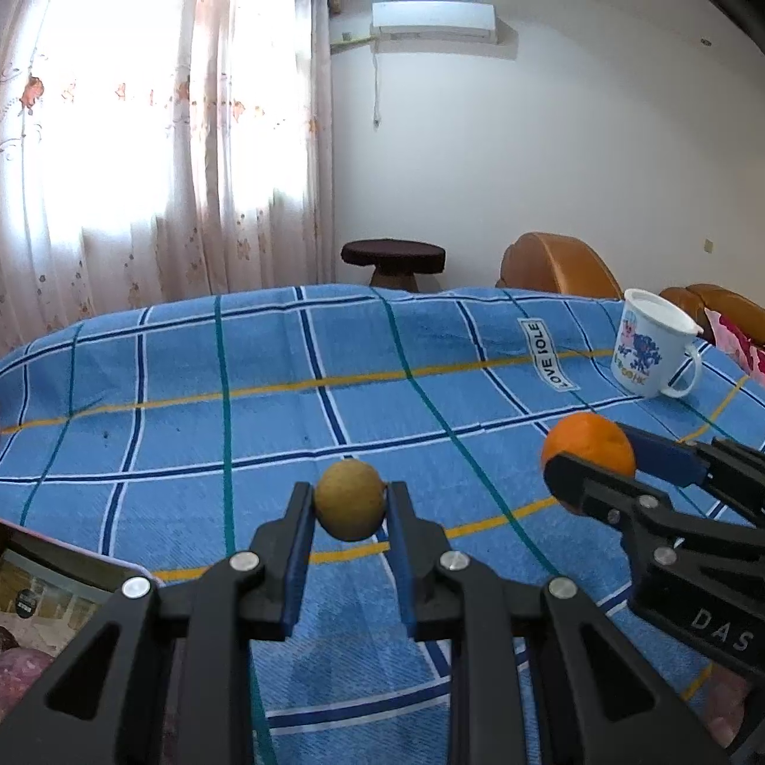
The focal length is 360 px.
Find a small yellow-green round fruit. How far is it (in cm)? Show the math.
Location: (348, 495)
Edges: (349, 459), (349, 541)
Apparent size = 541 − 459 = 82 px
Actual size ≈ 2.6 cm
Depth = focal length × actual size ÷ apparent size = 360 × 2.6 ÷ 82 = 11.4 cm
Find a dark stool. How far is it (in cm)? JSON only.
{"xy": [397, 259], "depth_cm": 183.7}
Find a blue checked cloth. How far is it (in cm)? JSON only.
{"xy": [159, 431], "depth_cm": 24.9}
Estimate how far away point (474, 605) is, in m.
0.063
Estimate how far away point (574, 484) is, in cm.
11.4
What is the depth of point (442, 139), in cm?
182.5
